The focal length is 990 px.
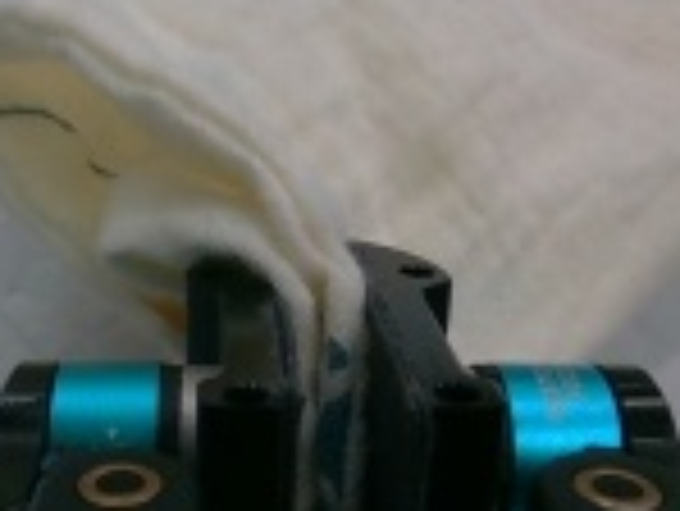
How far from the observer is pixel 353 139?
0.429ft

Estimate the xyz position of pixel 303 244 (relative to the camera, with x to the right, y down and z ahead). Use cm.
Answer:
(-0.4, -0.1, 9.6)

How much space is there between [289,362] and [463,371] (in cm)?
1.8

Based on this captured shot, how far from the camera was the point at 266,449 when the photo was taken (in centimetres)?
7.9

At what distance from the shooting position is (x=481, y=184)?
0.465 feet

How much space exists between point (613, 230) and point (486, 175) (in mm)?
23

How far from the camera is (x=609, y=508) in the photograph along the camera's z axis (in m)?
0.072

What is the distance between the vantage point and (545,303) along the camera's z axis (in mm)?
141

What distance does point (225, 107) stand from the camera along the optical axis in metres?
0.099

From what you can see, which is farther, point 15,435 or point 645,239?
point 645,239

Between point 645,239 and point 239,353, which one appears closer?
point 239,353

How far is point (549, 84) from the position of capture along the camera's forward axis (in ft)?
0.537

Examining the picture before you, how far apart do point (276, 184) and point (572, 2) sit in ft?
0.336

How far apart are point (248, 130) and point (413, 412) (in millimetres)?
34

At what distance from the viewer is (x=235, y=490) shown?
0.079 meters

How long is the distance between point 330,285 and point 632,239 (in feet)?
0.240

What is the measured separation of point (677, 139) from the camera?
0.169 meters

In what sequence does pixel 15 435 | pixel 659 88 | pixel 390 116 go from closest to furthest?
pixel 15 435, pixel 390 116, pixel 659 88

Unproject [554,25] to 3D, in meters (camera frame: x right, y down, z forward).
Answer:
(0.035, -0.039, 0.174)

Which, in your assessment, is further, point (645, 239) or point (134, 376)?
point (645, 239)

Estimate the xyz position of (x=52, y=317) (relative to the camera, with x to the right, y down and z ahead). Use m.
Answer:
(-0.042, 0.009, 0.139)

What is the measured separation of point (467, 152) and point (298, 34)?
0.095 feet

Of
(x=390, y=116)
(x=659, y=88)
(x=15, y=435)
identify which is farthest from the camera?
(x=659, y=88)
